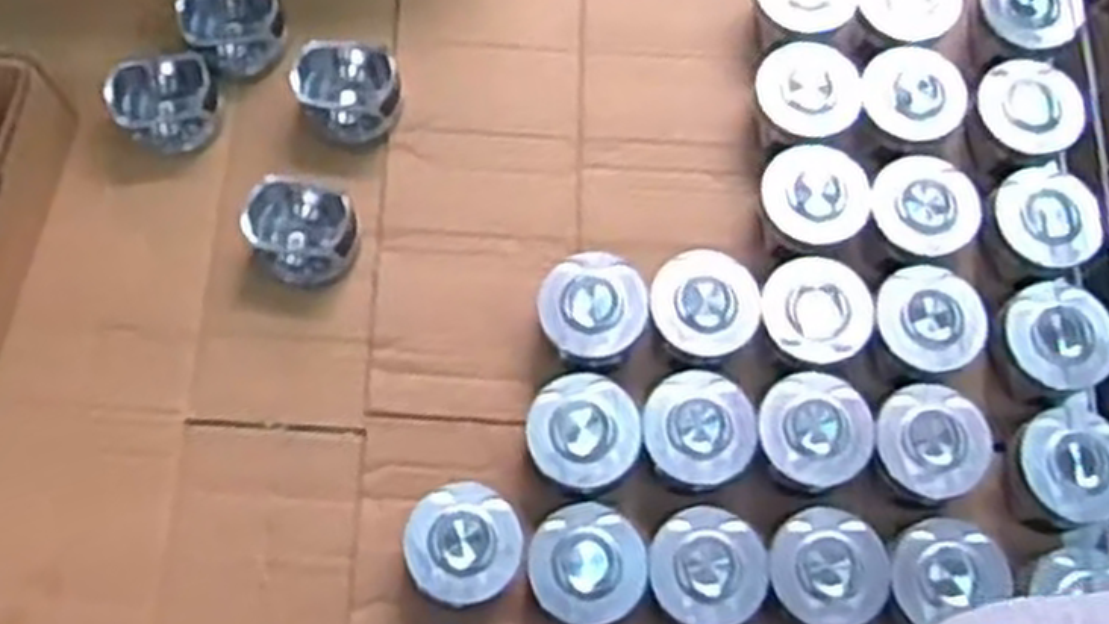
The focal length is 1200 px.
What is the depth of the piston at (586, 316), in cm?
85.1
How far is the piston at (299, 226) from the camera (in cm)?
87.6
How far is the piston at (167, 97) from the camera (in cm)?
91.5
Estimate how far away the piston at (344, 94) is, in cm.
89.2
